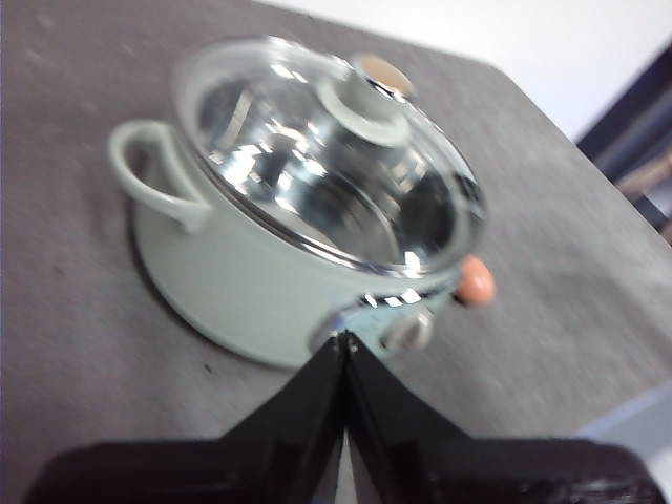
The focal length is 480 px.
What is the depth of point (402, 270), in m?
0.28
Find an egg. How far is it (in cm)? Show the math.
Pixel: (477, 280)
Edge pixels: (471, 306), (483, 262)
Size in the image = √((483 - 471)² + (306 - 262)²) = 46 px
Actual size ≈ 4.9 cm
Depth = focal length · actual size / size in the image = 480 · 4.9 / 46 = 51.1 cm
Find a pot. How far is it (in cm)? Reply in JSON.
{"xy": [242, 274], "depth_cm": 27.5}
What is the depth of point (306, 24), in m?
0.81
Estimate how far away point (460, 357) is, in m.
0.46
